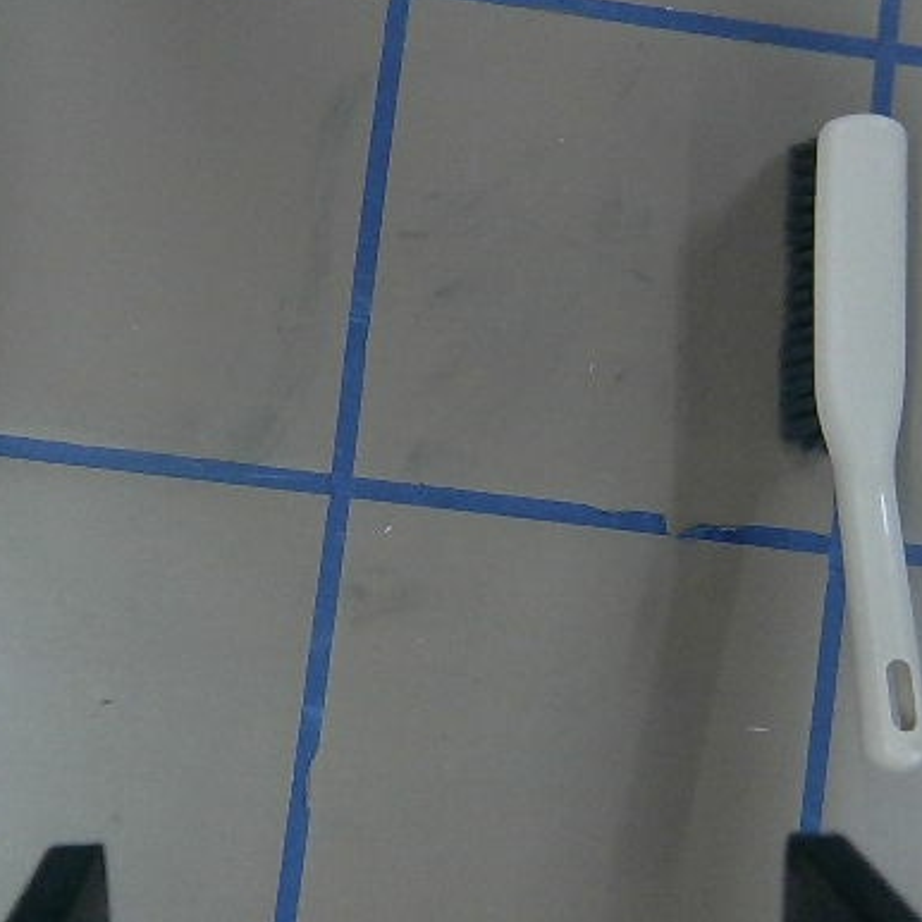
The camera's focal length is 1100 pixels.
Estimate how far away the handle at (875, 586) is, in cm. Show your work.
Real size ≈ 12.5 cm
Edges: (860, 467), (899, 770)
Apparent size = √((899 - 860)² + (770 - 467)²) = 305 px
Depth = focal length · real size / apparent size = 1100 · 12.5 / 305 = 45.1 cm
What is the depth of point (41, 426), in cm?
50.3
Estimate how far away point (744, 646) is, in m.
0.52
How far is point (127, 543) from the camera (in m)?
0.50
